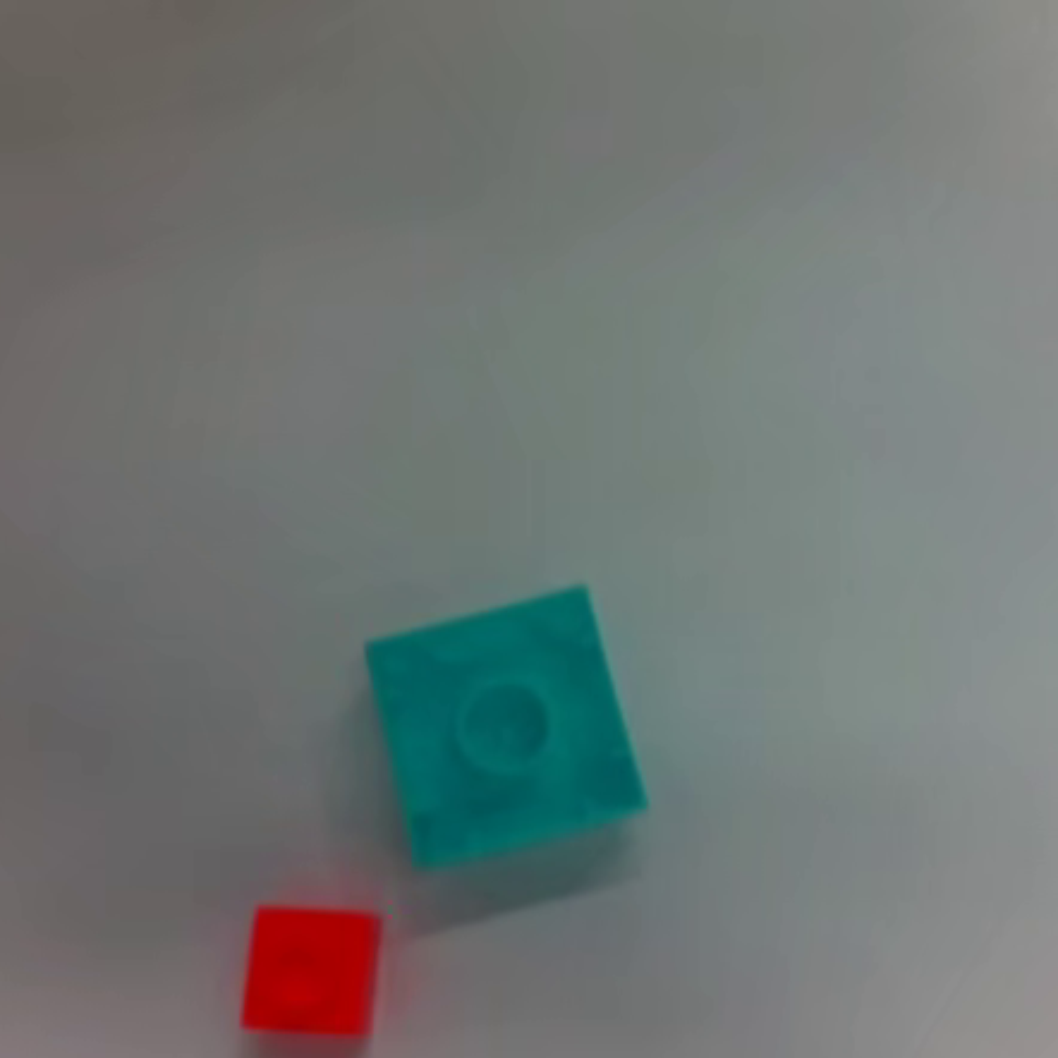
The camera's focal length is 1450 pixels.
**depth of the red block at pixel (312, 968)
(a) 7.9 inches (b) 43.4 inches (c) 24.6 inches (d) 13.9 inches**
a

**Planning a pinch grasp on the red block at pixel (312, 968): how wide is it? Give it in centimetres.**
1.8 centimetres.

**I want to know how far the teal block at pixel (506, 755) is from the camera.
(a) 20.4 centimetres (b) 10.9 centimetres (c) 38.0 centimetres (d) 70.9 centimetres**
a

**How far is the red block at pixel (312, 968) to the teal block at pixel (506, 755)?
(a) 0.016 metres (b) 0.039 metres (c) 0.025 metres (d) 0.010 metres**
b

